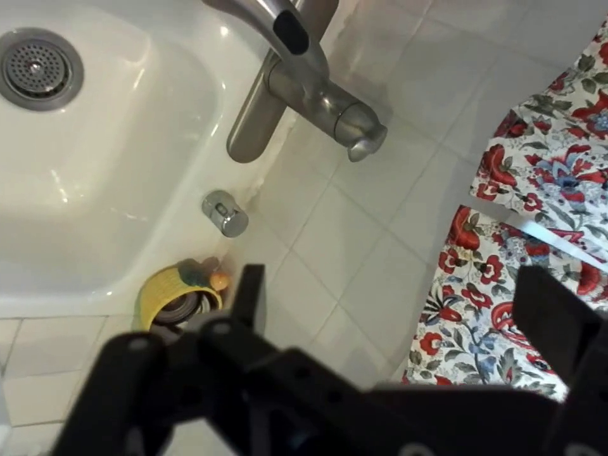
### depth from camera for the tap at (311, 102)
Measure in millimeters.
511

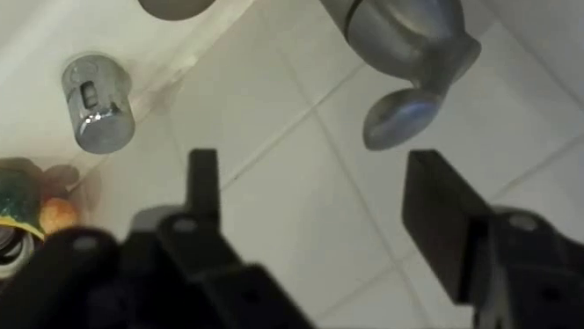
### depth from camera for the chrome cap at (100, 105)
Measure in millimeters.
424

